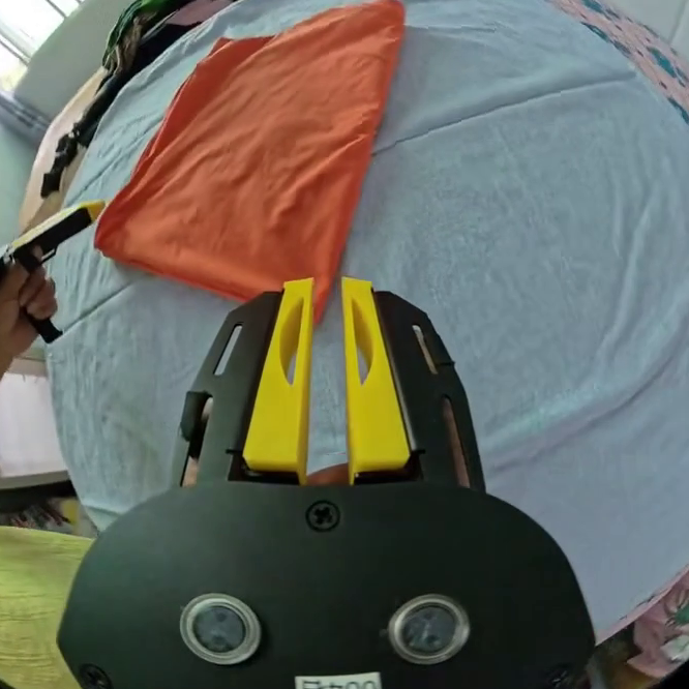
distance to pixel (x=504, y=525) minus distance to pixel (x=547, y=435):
-10 cm.
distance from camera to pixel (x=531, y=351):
16 cm.
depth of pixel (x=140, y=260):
23 cm.
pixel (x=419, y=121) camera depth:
19 cm.
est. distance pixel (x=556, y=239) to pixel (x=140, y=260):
35 cm.
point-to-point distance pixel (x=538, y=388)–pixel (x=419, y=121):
22 cm.
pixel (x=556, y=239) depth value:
16 cm.
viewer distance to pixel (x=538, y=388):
16 cm.
